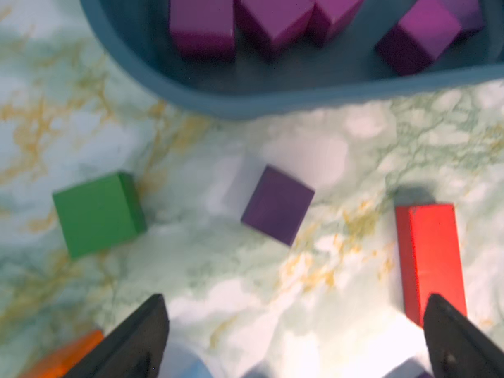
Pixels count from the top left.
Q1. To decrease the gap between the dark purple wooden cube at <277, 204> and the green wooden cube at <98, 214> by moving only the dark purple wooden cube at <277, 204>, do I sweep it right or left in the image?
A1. left

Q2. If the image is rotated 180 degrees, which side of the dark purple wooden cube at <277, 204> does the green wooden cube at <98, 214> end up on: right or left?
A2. right

